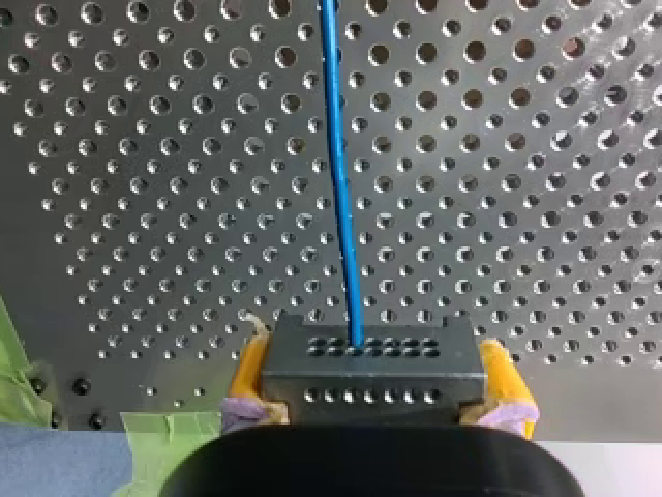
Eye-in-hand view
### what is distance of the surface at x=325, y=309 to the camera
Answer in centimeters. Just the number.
34

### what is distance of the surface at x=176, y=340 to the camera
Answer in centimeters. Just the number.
37

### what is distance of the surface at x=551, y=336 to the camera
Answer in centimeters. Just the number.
33

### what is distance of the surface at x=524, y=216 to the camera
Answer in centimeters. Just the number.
30

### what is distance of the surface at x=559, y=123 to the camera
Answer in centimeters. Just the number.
27

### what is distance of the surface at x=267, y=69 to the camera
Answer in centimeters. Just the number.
27

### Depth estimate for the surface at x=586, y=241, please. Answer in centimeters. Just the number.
30

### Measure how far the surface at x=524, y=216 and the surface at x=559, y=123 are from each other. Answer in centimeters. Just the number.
5

